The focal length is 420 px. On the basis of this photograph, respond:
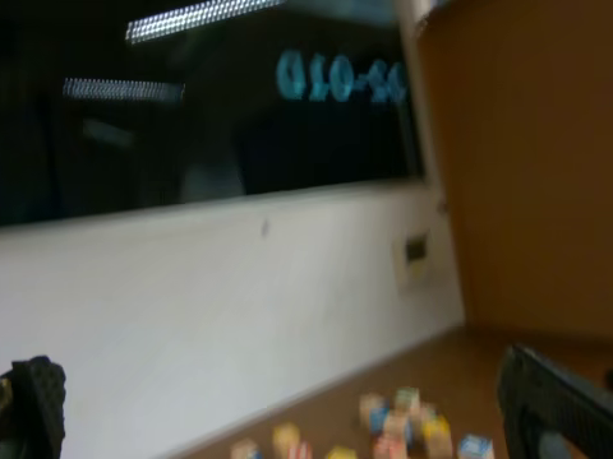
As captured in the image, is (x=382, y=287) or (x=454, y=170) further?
(x=454, y=170)

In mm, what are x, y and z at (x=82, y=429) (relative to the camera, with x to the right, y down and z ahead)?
(-328, 293, 573)

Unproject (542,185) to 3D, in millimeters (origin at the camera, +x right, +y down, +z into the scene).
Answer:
(506, -95, 943)

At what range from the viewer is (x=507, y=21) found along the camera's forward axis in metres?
0.953

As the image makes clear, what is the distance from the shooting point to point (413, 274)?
1035 millimetres

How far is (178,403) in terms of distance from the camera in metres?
0.663

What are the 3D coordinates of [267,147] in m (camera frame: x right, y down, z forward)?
(-0.080, -0.164, 0.825)

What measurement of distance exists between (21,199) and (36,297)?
14.2cm

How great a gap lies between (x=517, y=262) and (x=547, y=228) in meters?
0.101

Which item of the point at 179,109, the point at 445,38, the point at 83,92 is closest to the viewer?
the point at 83,92

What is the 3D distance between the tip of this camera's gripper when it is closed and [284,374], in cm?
74.0

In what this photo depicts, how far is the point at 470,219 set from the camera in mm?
1080

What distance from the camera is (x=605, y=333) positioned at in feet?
2.892

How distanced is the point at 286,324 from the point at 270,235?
0.176m

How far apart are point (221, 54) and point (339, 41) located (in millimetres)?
327

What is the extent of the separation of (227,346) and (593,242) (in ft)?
2.471

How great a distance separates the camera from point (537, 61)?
92.0cm

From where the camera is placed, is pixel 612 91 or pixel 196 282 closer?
pixel 196 282

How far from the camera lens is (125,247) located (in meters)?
0.634

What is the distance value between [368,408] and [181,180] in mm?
491

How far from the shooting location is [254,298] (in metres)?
0.765

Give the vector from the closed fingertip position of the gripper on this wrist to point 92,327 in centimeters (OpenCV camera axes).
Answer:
(-31.1, 11.3, 49.8)

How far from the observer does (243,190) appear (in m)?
0.780

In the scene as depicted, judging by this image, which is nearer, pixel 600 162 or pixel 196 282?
pixel 196 282

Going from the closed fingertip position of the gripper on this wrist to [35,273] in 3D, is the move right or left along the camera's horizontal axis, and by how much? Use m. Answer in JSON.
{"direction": "left", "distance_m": 0.376}

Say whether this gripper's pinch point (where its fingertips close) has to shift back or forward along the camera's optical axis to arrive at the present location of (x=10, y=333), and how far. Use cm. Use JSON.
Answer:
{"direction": "forward", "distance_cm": 43.3}

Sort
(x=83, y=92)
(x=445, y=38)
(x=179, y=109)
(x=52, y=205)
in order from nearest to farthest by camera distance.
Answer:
1. (x=52, y=205)
2. (x=83, y=92)
3. (x=179, y=109)
4. (x=445, y=38)
